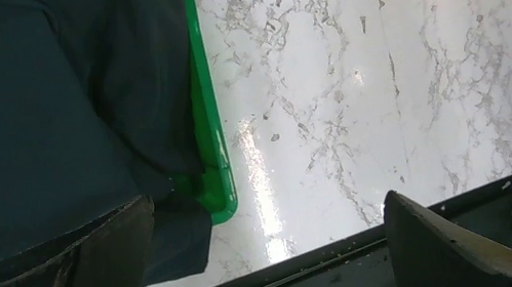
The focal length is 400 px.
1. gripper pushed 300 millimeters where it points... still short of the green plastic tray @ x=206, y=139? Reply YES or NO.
NO
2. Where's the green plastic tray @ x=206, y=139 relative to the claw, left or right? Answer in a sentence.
Relative to my fingers, the green plastic tray @ x=206, y=139 is on my left.
